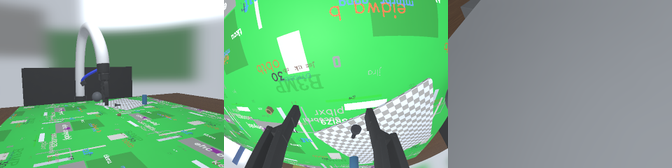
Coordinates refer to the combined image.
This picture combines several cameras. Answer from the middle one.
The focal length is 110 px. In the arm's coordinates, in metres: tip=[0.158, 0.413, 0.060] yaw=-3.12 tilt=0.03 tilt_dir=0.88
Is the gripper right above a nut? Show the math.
Nut: pixel (270, 109)
Spot straight below the gripper: (334, 98)
Offset right in the image ≈ -0.129 m
Offset up in the image ≈ -0.036 m
Image right, in the arm's axes = (cos(yaw), sin(yaw)) = (cos(-3.12), sin(-3.12)) = (-1.000, -0.022)
Image up, in the arm's axes = (-sin(yaw), cos(yaw)) = (0.022, -1.000)
Move = offset right * image right + offset up * image up = -0.129 * (-1.000, -0.022) + (-0.036) * (0.022, -1.000) = (0.128, 0.039) m
New position = tip + move = (0.158, 0.413) + (0.128, 0.039) = (0.286, 0.452) m
Distance to move = sqrt(0.128^2 + 0.039^2) = 0.134 m
Lined up (within 0.02 m)? 0.134 >= 0.02, so no
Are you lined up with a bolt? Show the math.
Bolt: pixel (355, 130)
Spot straight below the gripper: (334, 98)
Offset right in the image ≈ 0.039 m
Offset up in the image ≈ -0.058 m
Image right, in the arm's axes = (cos(yaw), sin(yaw)) = (cos(-3.12), sin(-3.12)) = (-1.000, -0.022)
Image up, in the arm's axes = (-sin(yaw), cos(yaw)) = (0.022, -1.000)
Move = offset right * image right + offset up * image up = 0.039 * (-1.000, -0.022) + (-0.058) * (0.022, -1.000) = (-0.040, 0.057) m
New position = tip + move = (0.158, 0.413) + (-0.040, 0.057) = (0.118, 0.470) m
Distance to move = sqrt((-0.040)^2 + 0.057^2) = 0.070 m
Lined up (within 0.02 m)? 0.070 >= 0.02, so no
